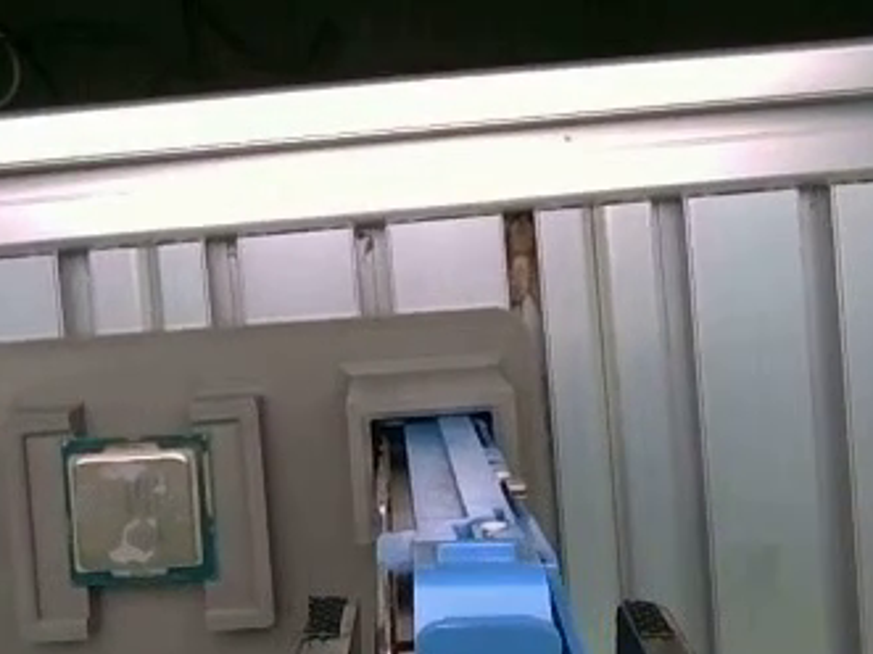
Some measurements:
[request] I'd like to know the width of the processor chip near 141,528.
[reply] I'd put it at 3.5 cm.
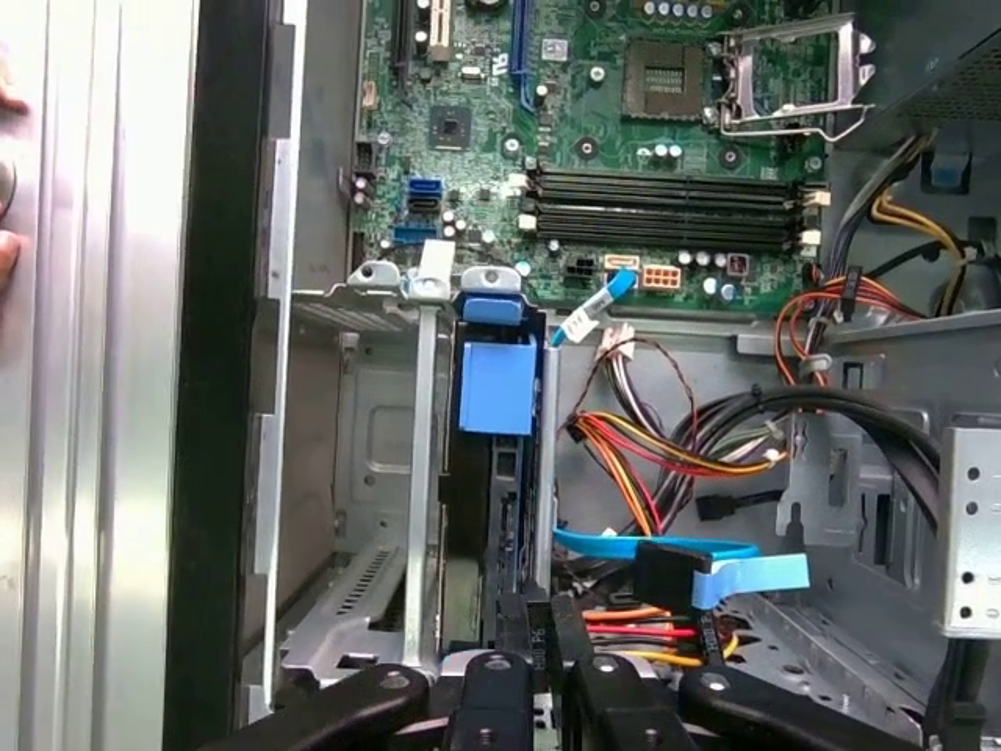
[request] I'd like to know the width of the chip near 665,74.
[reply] I'd put it at 4.1 cm.
